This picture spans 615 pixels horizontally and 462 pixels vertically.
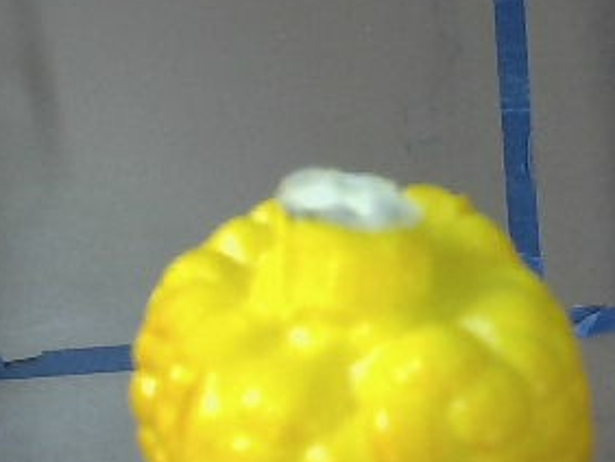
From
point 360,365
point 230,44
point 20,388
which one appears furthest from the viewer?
point 20,388

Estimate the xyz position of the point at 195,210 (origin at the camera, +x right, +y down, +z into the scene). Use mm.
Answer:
(-39, -7, 350)

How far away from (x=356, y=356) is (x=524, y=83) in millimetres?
257

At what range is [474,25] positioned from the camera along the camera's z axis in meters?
0.329

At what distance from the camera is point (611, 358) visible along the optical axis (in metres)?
0.359

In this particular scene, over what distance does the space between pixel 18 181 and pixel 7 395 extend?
0.266 feet

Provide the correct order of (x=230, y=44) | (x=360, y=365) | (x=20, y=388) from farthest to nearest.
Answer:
(x=20, y=388), (x=230, y=44), (x=360, y=365)

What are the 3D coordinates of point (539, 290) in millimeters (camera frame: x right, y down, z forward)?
(23, 6, 103)

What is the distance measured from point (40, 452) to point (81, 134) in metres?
0.122

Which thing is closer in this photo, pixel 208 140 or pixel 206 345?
pixel 206 345

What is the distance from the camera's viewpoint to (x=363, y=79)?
0.335 m

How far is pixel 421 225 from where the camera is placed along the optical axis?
102 mm

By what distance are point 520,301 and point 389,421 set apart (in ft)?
0.063

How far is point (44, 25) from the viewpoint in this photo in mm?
334

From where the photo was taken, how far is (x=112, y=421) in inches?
14.70

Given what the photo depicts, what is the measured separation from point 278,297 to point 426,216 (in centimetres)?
1.9

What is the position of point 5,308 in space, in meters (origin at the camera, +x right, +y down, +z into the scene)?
(-0.109, 0.028, 0.363)

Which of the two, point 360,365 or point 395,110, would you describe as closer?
point 360,365

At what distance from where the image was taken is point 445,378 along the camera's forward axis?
90 mm

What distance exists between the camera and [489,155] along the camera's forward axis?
0.341m

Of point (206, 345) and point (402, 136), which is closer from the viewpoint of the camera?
point (206, 345)

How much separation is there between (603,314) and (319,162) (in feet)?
0.366

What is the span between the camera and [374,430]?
0.090 metres
